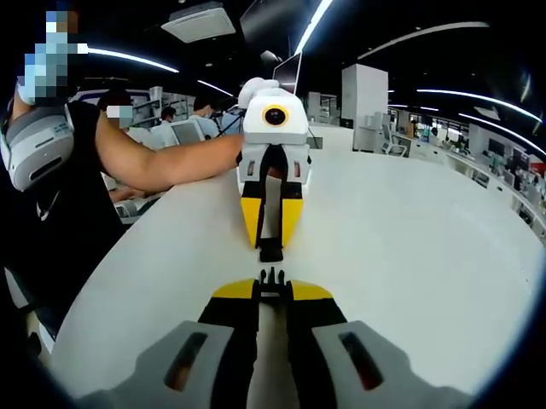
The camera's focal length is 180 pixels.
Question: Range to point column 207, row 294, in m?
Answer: 0.123 m

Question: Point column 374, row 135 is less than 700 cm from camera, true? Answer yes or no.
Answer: yes

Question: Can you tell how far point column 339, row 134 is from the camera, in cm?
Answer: 190.5 cm

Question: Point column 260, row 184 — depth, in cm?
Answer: 19.2 cm

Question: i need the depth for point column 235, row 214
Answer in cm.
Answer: 23.4 cm

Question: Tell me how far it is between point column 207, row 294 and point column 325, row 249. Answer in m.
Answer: 0.117 m

